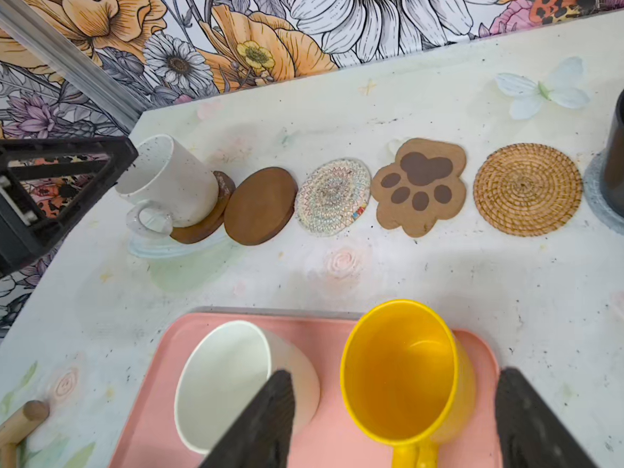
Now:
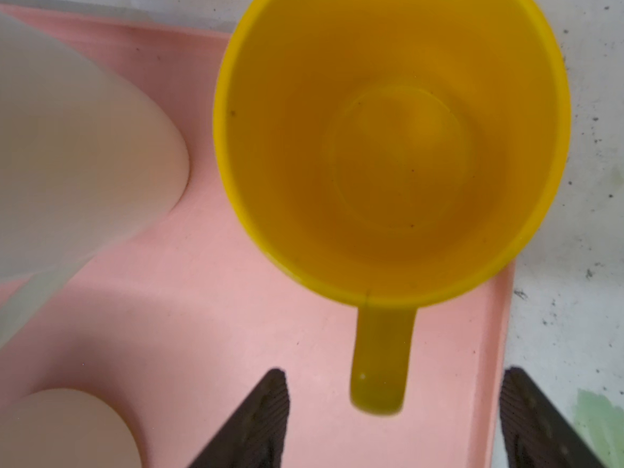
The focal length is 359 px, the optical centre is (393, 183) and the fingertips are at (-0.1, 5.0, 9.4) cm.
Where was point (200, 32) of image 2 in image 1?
[330, 320]
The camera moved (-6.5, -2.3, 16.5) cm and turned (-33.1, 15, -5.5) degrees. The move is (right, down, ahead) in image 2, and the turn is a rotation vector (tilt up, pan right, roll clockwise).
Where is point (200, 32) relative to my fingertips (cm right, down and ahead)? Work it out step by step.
In image 1: (330, 320)
Lens distortion: small, but non-square pixels can throw off triangulation
Estimated depth ≈ 17.5 cm
Right of the camera ≈ -9.4 cm
Down from the camera ≈ -6.9 cm
Offset = (right, down, depth) - fingertips = (-9.4, -6.9, 17.5) - (-0.1, 5.0, 9.4) = (-9.3, -11.9, 8.1) cm
Between the fingers? no
